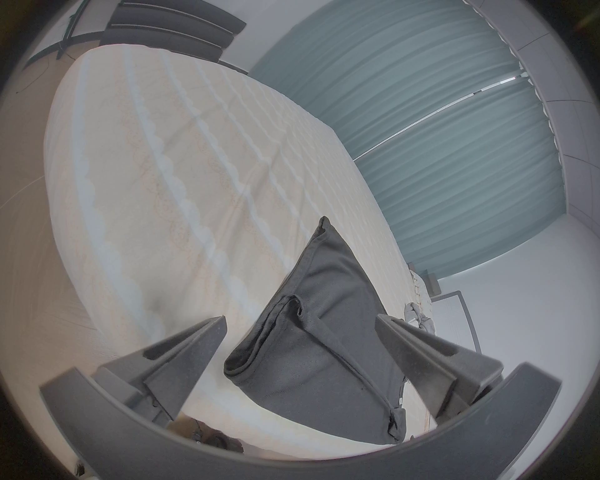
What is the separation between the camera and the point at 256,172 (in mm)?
219

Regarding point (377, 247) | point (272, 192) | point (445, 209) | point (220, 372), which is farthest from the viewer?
point (445, 209)

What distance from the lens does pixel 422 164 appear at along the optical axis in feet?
4.039

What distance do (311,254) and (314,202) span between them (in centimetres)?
13.3

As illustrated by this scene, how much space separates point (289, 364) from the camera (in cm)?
14.2

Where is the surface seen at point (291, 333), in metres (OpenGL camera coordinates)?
(-0.009, -0.100, -0.158)

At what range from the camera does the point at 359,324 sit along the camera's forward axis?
271 mm

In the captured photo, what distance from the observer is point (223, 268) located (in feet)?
0.448

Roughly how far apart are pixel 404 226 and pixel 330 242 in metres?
1.695

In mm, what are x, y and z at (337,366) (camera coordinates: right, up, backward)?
(54, -179, -189)

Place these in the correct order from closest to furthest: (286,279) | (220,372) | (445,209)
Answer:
(220,372) → (286,279) → (445,209)

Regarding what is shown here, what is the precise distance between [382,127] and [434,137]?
1.660 ft

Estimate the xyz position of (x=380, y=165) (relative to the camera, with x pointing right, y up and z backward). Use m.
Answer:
(0.798, 0.737, -1.417)

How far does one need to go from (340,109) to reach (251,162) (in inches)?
66.79

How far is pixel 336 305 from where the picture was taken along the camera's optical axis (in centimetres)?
23.8

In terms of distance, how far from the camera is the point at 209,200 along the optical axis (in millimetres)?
148

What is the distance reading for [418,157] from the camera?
1.221m

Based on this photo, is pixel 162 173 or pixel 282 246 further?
pixel 282 246

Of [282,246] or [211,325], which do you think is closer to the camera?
[211,325]

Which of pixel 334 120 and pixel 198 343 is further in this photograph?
pixel 334 120

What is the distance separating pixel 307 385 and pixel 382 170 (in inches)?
68.67

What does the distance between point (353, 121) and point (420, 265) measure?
1.797 m

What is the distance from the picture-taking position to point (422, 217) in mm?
1445
